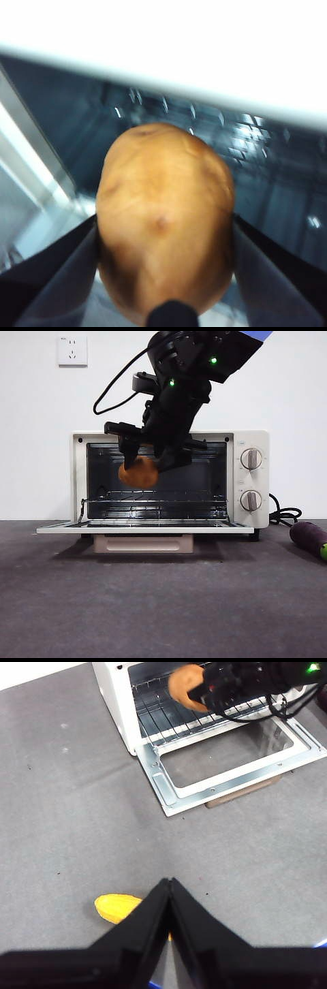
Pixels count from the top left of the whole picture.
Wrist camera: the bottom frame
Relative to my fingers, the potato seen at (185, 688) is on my right.
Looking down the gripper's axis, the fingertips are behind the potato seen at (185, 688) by 0.426 meters.
